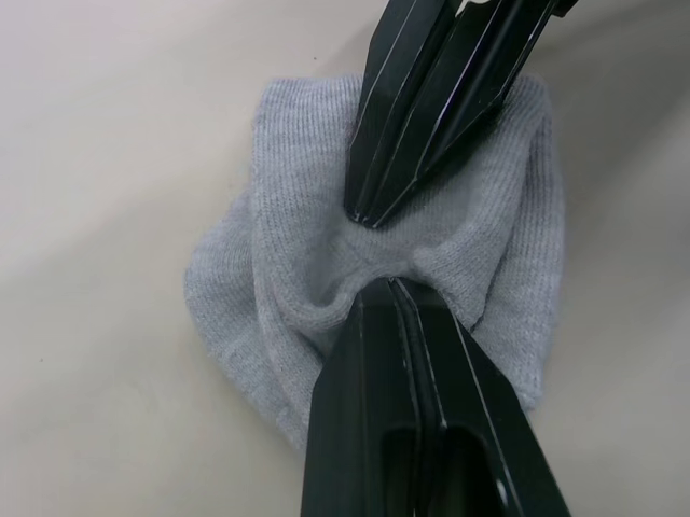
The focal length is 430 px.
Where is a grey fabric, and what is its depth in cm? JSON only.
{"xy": [276, 275], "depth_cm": 9.1}
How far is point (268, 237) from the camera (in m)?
0.095
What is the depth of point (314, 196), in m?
0.101
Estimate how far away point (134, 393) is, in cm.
11.5
